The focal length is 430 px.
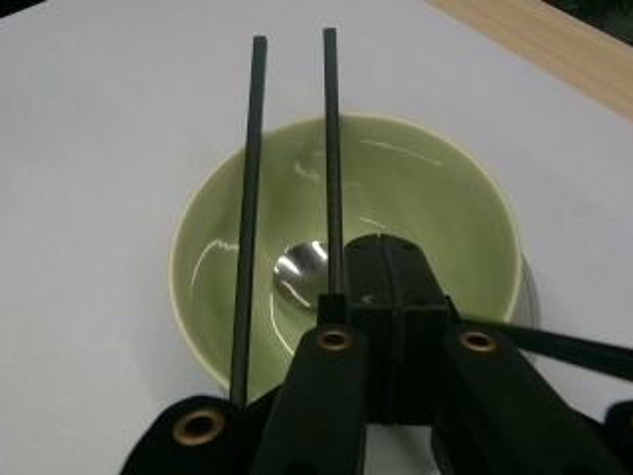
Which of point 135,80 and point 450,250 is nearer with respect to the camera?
point 450,250

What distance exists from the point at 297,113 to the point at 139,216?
117mm

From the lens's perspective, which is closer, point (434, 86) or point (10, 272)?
point (10, 272)

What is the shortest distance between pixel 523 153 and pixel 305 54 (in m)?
0.17

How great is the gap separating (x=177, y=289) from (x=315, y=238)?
79mm

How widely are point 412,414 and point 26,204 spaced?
10.61 inches

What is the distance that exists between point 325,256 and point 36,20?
1.112ft

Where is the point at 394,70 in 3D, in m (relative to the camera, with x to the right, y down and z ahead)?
(0.055, -0.116, 0.296)

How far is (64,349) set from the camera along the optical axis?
8.42 inches

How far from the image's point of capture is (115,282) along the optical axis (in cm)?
23.0

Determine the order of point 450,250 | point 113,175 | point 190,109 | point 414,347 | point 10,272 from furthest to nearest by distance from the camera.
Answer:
1. point 190,109
2. point 113,175
3. point 10,272
4. point 450,250
5. point 414,347

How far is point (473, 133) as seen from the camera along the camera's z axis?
26.0 cm

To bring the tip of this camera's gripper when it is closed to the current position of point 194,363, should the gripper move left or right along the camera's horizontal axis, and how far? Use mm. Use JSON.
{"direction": "left", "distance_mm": 71}

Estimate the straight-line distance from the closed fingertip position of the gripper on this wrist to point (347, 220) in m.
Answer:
0.10

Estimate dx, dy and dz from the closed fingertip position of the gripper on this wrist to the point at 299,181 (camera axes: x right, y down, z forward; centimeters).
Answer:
(-2.1, -3.2, 8.5)

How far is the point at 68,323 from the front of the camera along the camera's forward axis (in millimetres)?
221

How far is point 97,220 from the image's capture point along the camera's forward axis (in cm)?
25.2

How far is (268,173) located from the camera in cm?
18.8

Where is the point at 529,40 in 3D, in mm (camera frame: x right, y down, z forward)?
(169, -156, 331)

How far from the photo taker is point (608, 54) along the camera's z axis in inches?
12.42

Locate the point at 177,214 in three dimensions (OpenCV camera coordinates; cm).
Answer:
(-7.9, -1.3, 24.9)

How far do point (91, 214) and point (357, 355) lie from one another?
23.4 cm

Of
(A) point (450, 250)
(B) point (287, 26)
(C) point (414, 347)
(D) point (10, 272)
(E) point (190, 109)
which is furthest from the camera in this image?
(B) point (287, 26)

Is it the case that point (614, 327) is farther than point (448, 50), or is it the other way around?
point (448, 50)

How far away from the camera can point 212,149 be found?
27.2 cm

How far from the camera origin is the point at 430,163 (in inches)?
6.97

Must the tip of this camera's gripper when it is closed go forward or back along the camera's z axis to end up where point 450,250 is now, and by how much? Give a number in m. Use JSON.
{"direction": "forward", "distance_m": 0.071}
